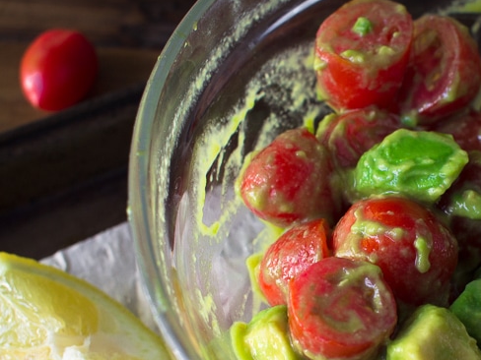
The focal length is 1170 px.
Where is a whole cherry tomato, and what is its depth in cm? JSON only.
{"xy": [58, 69], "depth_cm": 31.1}
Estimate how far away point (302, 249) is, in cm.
22.7
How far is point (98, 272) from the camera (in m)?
0.28
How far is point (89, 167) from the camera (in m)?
0.30
